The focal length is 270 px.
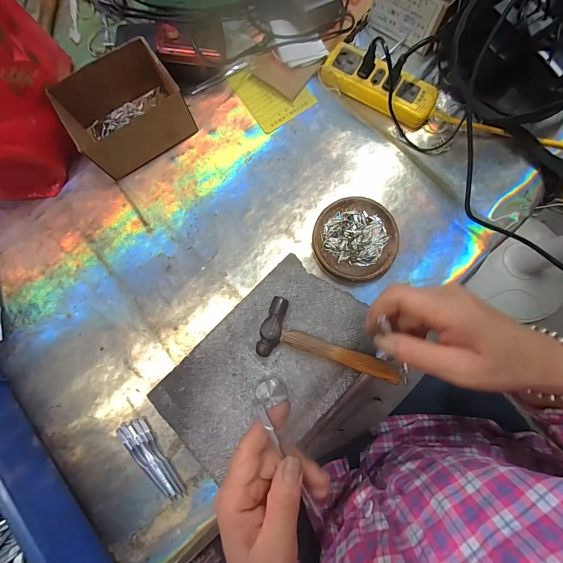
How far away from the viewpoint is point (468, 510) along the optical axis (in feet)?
0.678

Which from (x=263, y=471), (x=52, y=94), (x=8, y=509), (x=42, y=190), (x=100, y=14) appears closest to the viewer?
(x=263, y=471)

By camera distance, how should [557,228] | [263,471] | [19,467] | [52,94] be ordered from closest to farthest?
[263,471], [19,467], [52,94], [557,228]

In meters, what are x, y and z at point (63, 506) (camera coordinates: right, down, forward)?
(-0.256, 0.265, 0.316)

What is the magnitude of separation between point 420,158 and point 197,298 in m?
0.387

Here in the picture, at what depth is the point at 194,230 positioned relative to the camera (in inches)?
15.44

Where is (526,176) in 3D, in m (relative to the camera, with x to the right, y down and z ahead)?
(0.366, -0.157, 0.402)

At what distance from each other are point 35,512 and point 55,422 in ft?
0.308

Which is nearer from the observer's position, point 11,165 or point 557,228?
point 11,165

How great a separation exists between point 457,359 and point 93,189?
498 millimetres

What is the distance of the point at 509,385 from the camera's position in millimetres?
182

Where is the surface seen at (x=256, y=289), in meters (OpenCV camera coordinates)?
(-0.029, 0.009, 0.316)

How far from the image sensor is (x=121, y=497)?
33.6 cm

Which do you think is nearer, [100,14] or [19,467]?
[19,467]

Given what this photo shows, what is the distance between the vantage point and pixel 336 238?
14.65 inches

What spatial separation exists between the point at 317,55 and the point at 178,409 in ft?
1.736

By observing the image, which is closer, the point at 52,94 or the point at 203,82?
the point at 52,94

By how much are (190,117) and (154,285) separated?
0.814 feet

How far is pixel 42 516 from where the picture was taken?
0.948 feet

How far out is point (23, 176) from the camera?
14.82 inches

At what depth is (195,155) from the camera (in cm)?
41.1

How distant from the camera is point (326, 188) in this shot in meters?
0.395

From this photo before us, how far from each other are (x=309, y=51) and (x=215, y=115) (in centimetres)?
17.4
